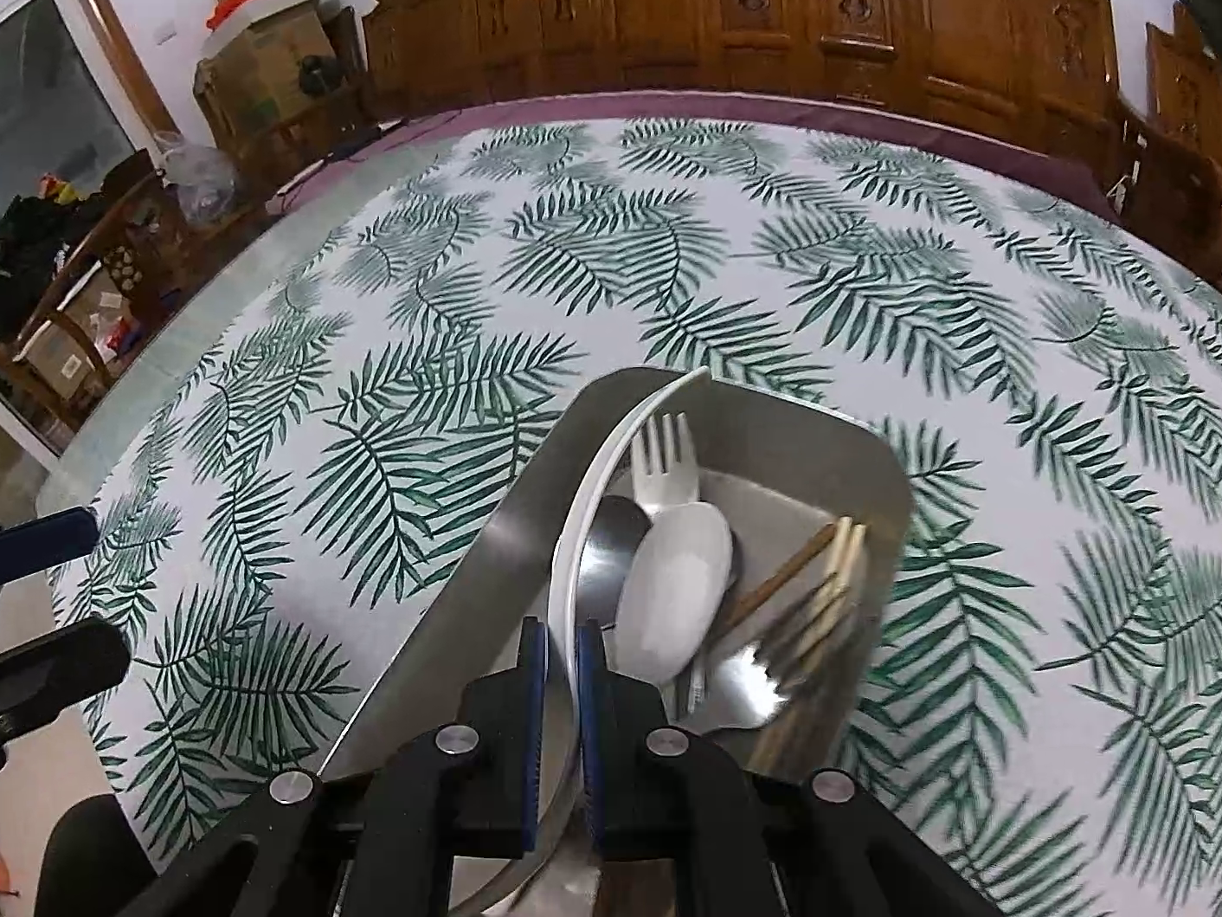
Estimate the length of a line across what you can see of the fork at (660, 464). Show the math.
Real size ≈ 2.5 cm
Endpoints: (632, 471), (696, 457)
Size in pixels = sqrt((696 - 632)^2 + (471 - 457)^2) = 66 px
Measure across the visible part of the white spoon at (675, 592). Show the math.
Real size ≈ 3.2 cm
Endpoints: (627, 574), (718, 609)
Size in pixels = sqrt((718 - 627)^2 + (609 - 574)^2) = 97 px
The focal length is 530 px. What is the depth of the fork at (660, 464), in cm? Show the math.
Distance = focal length * real size / size in pixels = 530 * 2.5 / 66 = 20.1 cm
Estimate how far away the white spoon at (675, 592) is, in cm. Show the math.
Distance = focal length * real size / size in pixels = 530 * 3.2 / 97 = 17.5 cm
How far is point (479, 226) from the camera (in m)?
0.421
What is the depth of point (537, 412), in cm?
27.0
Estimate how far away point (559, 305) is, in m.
0.319
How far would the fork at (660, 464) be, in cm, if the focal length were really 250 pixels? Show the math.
Distance = focal length * real size / size in pixels = 250 * 2.5 / 66 = 9.5 cm
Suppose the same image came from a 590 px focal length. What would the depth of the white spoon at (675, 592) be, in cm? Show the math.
Distance = focal length * real size / size in pixels = 590 * 3.2 / 97 = 19.5 cm
